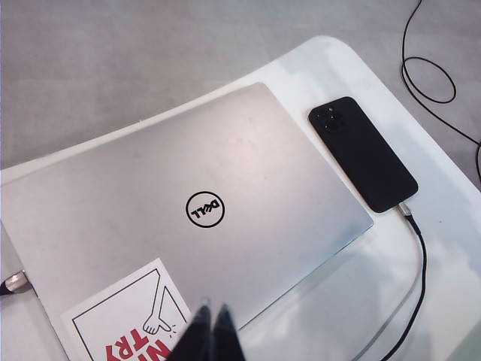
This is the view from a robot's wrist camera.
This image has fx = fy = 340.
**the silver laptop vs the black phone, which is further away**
The black phone.

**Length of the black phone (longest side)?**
16.2 cm.

